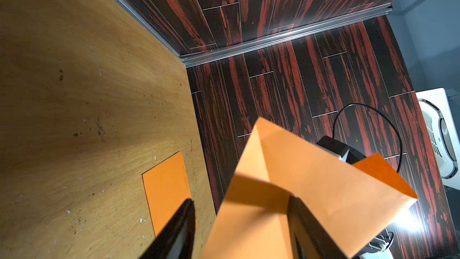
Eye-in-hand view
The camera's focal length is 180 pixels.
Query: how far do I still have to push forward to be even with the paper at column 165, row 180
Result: 221 mm from the fingertips.
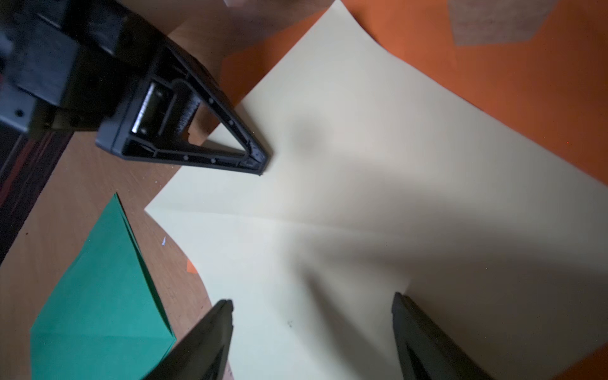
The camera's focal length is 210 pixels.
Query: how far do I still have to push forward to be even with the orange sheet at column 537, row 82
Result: 42 mm from the fingertips.
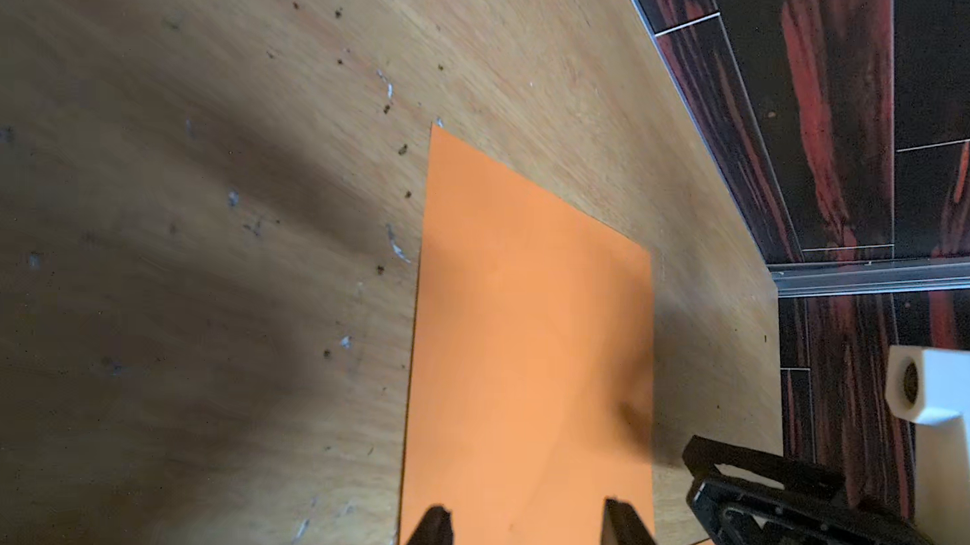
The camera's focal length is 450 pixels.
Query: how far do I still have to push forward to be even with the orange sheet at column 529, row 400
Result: 80 mm from the fingertips.
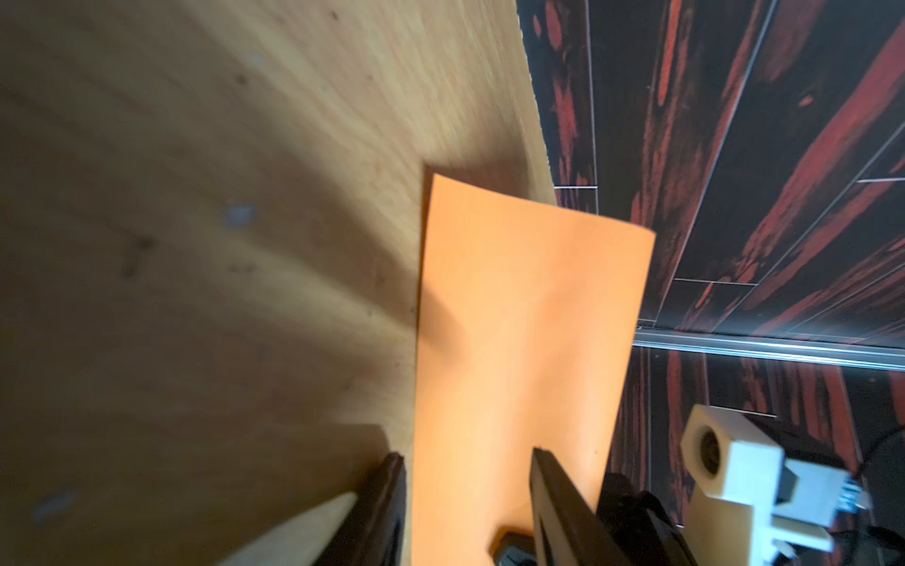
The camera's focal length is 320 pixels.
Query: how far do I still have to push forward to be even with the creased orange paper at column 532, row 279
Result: 38 mm from the fingertips.
